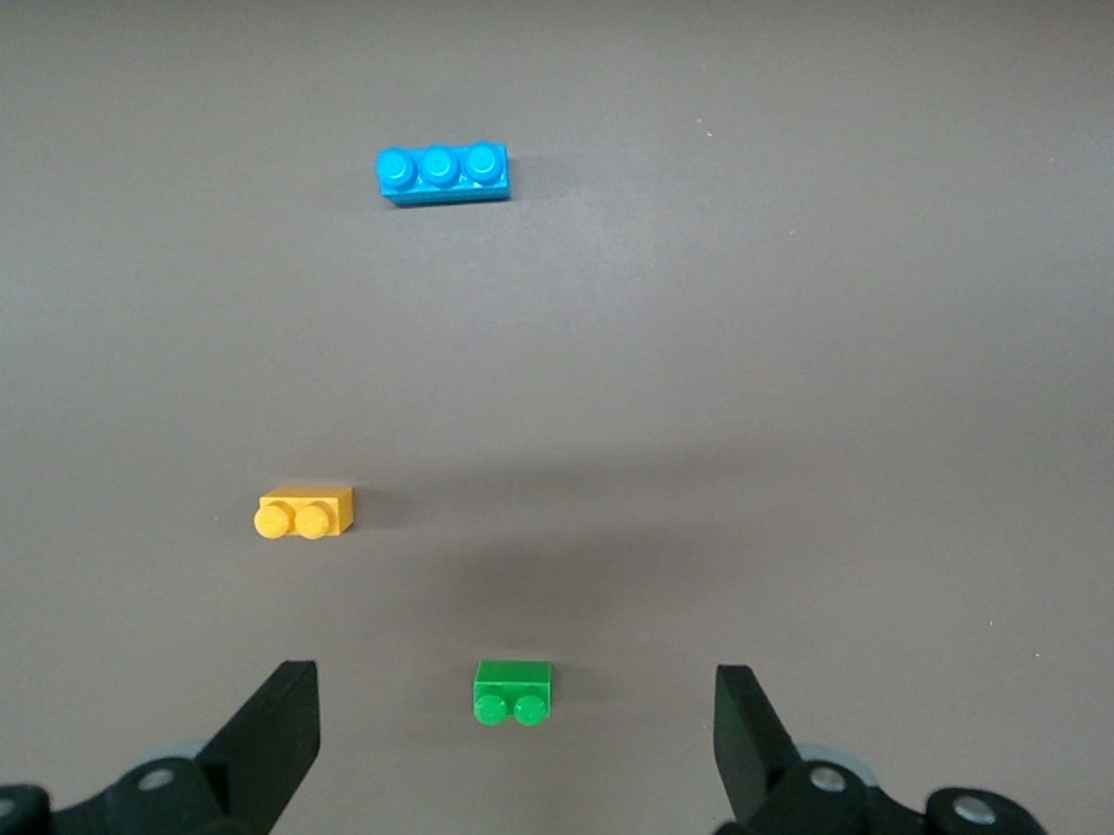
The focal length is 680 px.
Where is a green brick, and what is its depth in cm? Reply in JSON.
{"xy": [517, 691], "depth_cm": 55.1}
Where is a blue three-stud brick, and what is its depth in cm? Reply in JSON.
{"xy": [444, 169], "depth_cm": 48.6}
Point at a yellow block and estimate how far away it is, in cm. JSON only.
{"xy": [305, 515], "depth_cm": 52.0}
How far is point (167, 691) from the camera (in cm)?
59.6
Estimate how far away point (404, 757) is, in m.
0.61
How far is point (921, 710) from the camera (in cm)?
60.6
